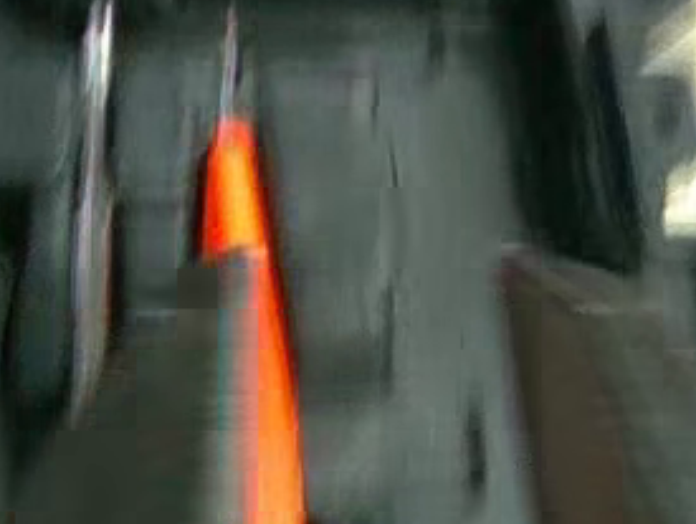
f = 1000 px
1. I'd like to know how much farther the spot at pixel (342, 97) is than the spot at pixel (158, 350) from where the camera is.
90 millimetres.
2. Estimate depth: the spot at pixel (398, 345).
151 millimetres.
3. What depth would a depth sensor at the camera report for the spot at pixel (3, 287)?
137 millimetres.
